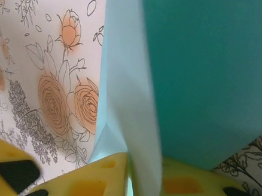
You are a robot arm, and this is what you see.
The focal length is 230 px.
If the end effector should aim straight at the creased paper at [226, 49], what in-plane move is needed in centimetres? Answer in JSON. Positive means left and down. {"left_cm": -2.3, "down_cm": -5.2}
